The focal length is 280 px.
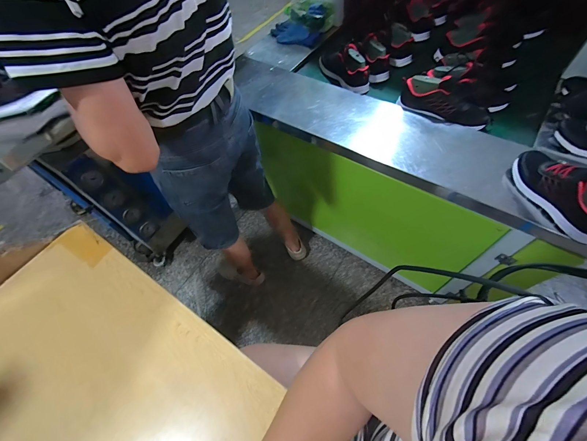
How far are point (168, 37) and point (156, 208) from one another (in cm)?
96.2

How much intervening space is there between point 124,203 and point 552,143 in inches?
55.72

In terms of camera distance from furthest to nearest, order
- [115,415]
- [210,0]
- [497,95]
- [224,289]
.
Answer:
[224,289] → [497,95] → [115,415] → [210,0]

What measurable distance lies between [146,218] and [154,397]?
0.893 m

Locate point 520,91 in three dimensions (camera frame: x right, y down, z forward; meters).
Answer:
(0.927, -0.526, 1.122)

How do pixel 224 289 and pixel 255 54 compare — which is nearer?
pixel 255 54

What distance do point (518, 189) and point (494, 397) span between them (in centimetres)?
71.9

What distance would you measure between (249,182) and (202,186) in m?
0.204

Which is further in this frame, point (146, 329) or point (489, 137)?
point (489, 137)

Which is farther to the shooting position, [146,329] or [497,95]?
[497,95]

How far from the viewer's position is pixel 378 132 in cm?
92.5

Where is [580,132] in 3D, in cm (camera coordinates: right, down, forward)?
(74.0, -22.6, 70.8)

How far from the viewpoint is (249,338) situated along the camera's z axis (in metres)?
1.217

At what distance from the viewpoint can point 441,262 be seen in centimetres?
103.1

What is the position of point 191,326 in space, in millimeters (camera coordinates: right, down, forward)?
(-194, 202, 526)

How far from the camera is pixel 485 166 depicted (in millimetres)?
739

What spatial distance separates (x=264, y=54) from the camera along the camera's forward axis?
1.083m

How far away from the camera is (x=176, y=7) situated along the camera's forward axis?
356 mm

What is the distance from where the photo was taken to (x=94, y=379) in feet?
1.637

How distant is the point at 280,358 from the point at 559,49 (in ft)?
4.241

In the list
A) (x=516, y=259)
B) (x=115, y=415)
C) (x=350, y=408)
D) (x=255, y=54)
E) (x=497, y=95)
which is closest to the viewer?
(x=350, y=408)

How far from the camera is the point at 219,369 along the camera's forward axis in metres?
0.484

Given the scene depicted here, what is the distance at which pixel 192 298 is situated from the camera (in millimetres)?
1353
